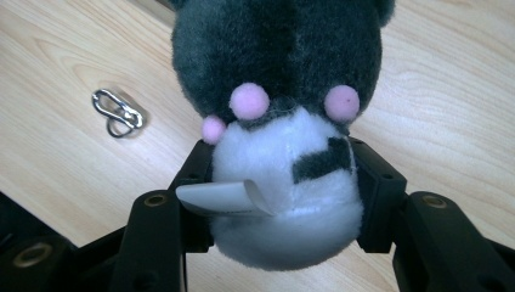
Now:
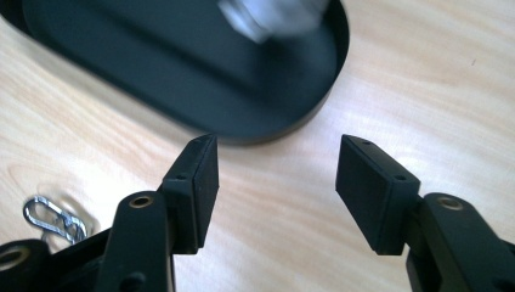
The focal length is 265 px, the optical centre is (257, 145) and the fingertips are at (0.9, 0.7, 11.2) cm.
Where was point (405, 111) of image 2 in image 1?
[418, 29]
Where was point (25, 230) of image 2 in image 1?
[92, 117]
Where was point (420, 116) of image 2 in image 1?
[431, 34]
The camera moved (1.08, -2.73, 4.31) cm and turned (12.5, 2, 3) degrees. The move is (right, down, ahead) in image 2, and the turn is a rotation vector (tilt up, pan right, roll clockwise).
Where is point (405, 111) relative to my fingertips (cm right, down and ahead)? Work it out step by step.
Match in image 1: (418, 29)
Lens distortion: small
Corrected for the turn = (418, 29) rotated by (-12.5, -2, -3) degrees = (391, 87)
Shift in y = 87 - 111 = -24 px
Pixels from centre = 87 - 145 = -58 px
Depth = (focal length · move down - pixels from centre · move ahead) / shift = (265 · (-2.73) - (-58) · 4.31) / (-24) = (-723.45 - (-249.98)) / (-24) = -473.47 / (-24) = 19.7 cm
Right of the camera = (x - centre x) · depth / focal length = (405 - 257) · 19.7 / 265 = 11.0 cm
Down from the camera = (y - centre y) · depth / focal length = (111 - 145) · 19.7 / 265 = -2.5 cm
From the fingertips = (right, down, depth) - fingertips = (11.0, -2.5, 19.7) - (0.9, 0.7, 11.2) = (10.1, -3.2, 8.5) cm
Is that point where the fingertips would close? no
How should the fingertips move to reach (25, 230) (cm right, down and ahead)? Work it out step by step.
Match in image 1: (92, 117)
Lens distortion: small
Corrected for the turn = (92, 117) rotated by (-12.5, -2, -3) degrees = (78, 184)
Shift in x = 78 - 25 = 53 px
Pixels from centre = 78 - 257 = -179 px
Depth = (focal length · move right - pixels from centre · move ahead) / shift = (265 · 1.08 - (-179) · 4.31) / 53 = (286.2 - (-771.49)) / 53 = 1057.69 / 53 = 20.0 cm
Right of the camera ≈ -17.7 cm
Down from the camera ≈ 6.4 cm
From the fingertips = (right, down, depth) - fingertips = (-17.7, 6.4, 20.0) - (0.9, 0.7, 11.2) = (-18.6, 5.7, 8.8) cm
Is that point where the fingertips would close? no
